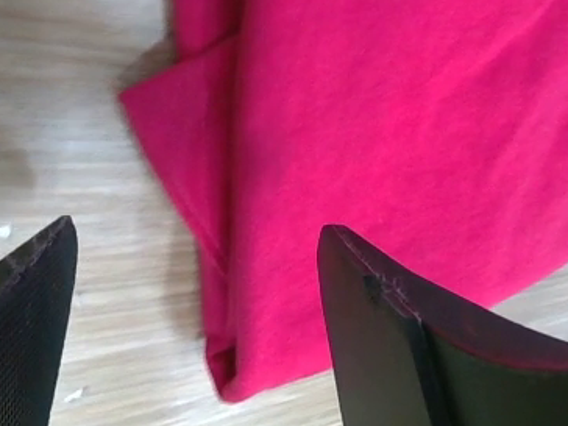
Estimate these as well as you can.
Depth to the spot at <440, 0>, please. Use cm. 16.9 cm, roughly.
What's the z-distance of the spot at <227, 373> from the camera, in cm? Its depth is about 21.9 cm.
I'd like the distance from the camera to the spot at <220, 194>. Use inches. It's 6.8 in away.
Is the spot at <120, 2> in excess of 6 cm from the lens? Yes.
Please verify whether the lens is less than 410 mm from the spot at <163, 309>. Yes.
